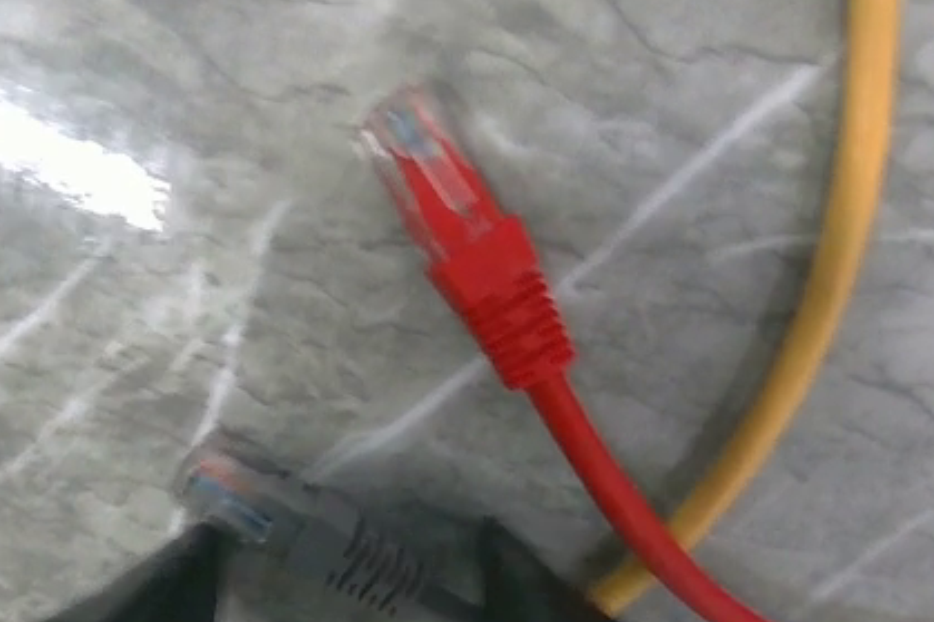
**Question:** If the robot picked up the grey plug at (x=284, y=520) and carried it over to the red plug at (x=440, y=186), would it move up or down in the image?
**Answer:** up

**Question:** left or right: which way should the grey plug at (x=284, y=520) move to be centred horizontally in the shot?
**Answer:** right

**Question:** Which way — left or right — should the gripper slide to avoid the red plug at (x=440, y=186)?
**Answer:** left

**Question:** Does a forward translation of 0.044 meters carry the gripper's fingertips past the point level with the red plug at (x=440, y=186)?
**Answer:** Yes.

